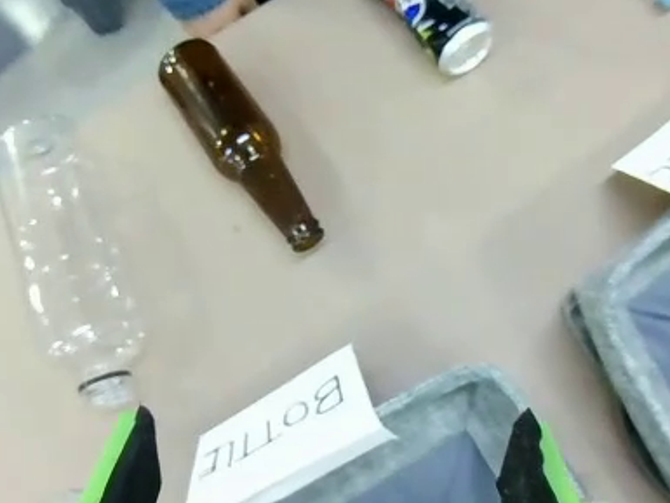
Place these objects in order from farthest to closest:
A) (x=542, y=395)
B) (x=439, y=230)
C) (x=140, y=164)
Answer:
(x=140, y=164) > (x=439, y=230) > (x=542, y=395)

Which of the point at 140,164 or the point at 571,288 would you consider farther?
the point at 140,164

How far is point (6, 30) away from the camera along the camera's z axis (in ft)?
6.22

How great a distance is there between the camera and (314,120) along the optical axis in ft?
1.60

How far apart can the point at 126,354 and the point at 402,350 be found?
0.656 ft

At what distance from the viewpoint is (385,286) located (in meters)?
0.45

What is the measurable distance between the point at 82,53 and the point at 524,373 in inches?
70.73

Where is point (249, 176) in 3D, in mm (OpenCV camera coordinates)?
(-60, -54, 445)

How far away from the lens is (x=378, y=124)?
47.9 centimetres

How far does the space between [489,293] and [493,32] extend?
21.3cm

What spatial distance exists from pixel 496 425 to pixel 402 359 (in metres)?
0.08

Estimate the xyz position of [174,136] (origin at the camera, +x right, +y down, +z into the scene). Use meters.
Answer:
(-0.132, -0.097, 0.509)

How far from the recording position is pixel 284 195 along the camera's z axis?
17.27 inches

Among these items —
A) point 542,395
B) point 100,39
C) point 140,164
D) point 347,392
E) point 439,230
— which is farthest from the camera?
point 100,39

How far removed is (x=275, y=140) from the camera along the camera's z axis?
1.487 ft

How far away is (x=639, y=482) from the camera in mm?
384

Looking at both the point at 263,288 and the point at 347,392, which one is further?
the point at 263,288

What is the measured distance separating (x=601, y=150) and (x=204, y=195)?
12.15 inches

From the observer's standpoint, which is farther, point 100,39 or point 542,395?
point 100,39

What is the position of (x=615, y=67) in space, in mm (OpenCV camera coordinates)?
(225, -148, 458)

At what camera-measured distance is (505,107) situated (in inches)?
18.31

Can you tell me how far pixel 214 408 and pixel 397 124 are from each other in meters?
0.25

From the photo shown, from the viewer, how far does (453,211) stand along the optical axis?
0.45 meters
